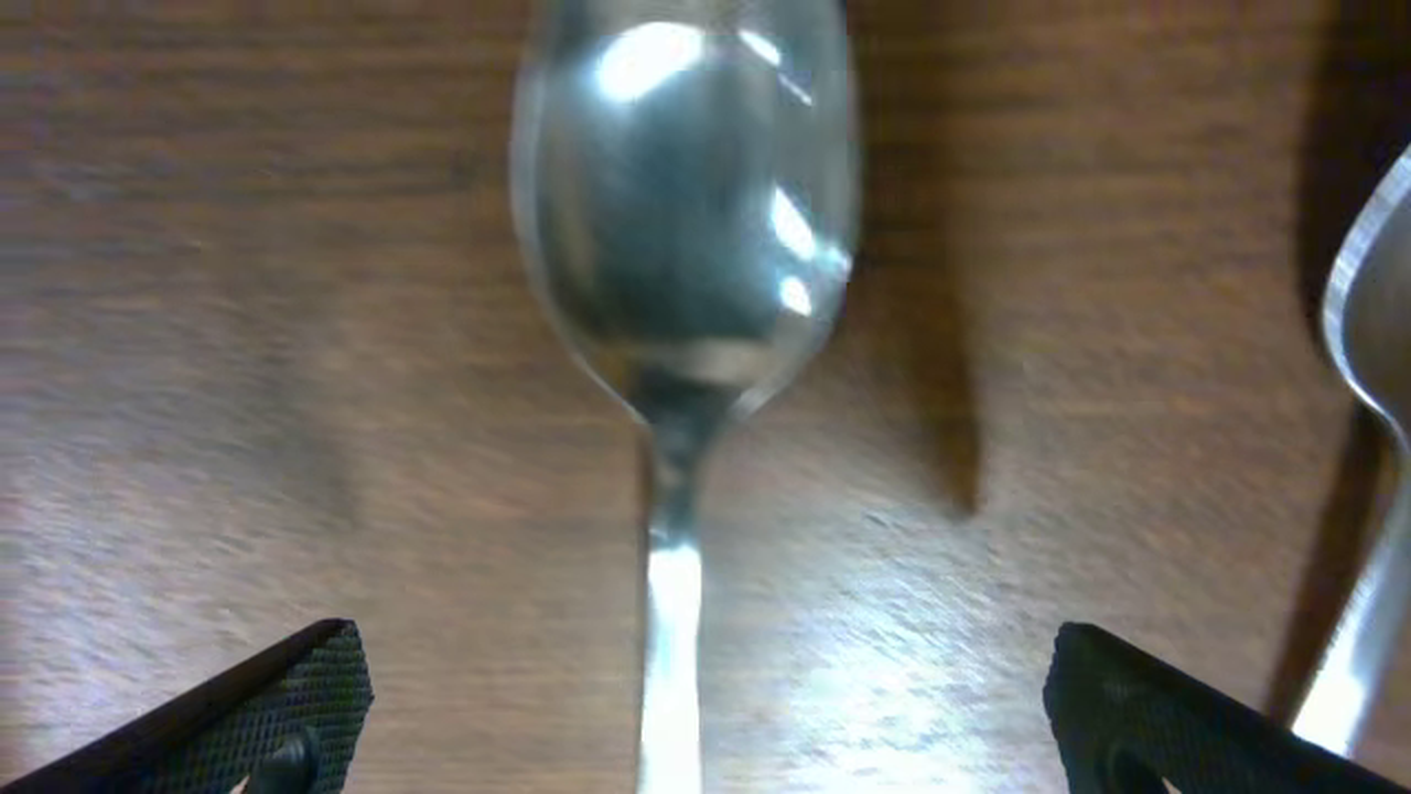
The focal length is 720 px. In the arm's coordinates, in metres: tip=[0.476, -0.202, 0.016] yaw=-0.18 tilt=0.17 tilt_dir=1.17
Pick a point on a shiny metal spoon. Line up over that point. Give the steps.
Shiny metal spoon: at (684, 113)
Spot straight below the gripper: (693, 575)
Offset right in the image: about -0.001 m
Offset up in the image: about 0.069 m
Image right, in the arm's axes = (cos(yaw), sin(yaw)) = (cos(-0.18), sin(-0.18)) = (0.984, -0.179)
Image up, in the arm's axes = (-sin(yaw), cos(yaw)) = (0.179, 0.984)
Move = offset right * image right + offset up * image up = -0.001 * (0.984, -0.179) + 0.069 * (0.179, 0.984) = (0.011, 0.068) m
New position = tip + move = (0.476, -0.202) + (0.011, 0.068) = (0.487, -0.134) m
Distance to move = sqrt(0.011^2 + 0.068^2) = 0.069 m
Lined up before the move (within 0.02 m)? 0.069 >= 0.02, so no
